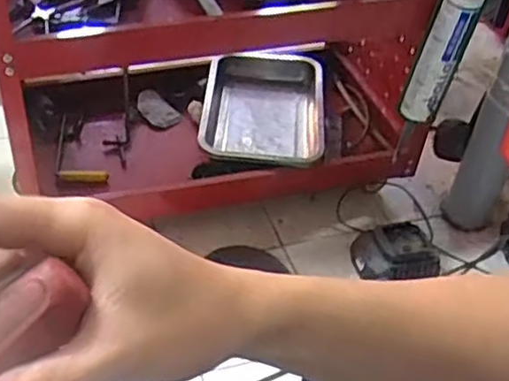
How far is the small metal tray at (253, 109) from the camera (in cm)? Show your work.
Opposite edges: (201, 109), (324, 109)
True size ~ 23.0 cm
Size in pixels = 324 - 201 = 123 px
Focal length ~ 680 px
Depth = focal length * true size / size in pixels = 680 * 23.0 / 123 = 127.2 cm
